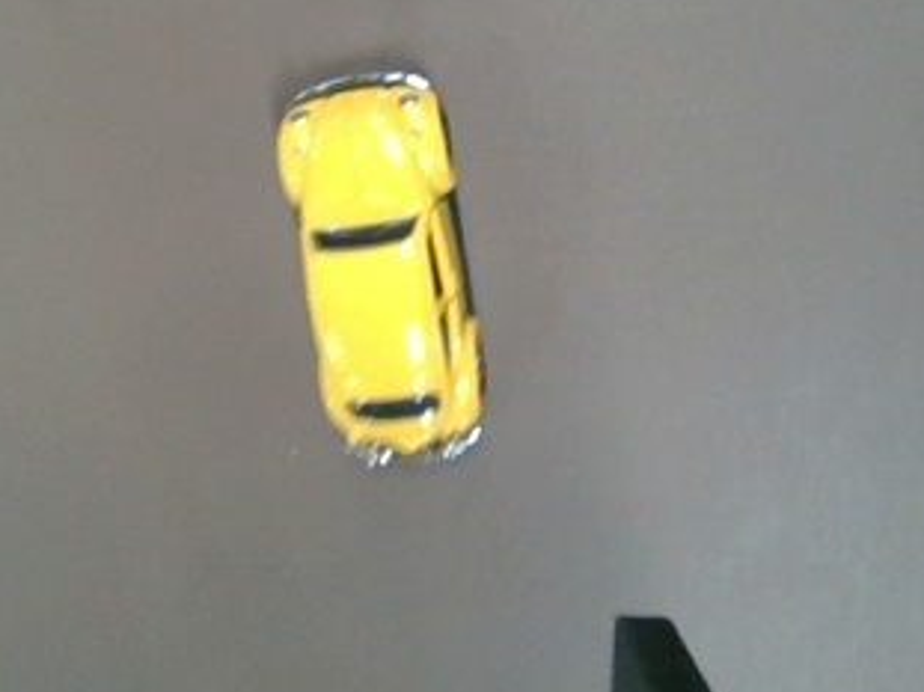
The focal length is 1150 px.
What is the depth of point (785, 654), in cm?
34.6
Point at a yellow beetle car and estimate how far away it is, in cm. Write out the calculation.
Location: (363, 135)
Opposite edges: (352, 75), (411, 460)
Size in the image = √((411 - 352)² + (460 - 75)²) = 389 px
True size ≈ 11.2 cm
Depth = focal length × true size / size in the image = 1150 × 11.2 / 389 = 33.1 cm
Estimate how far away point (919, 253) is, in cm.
31.7
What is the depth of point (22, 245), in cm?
35.9
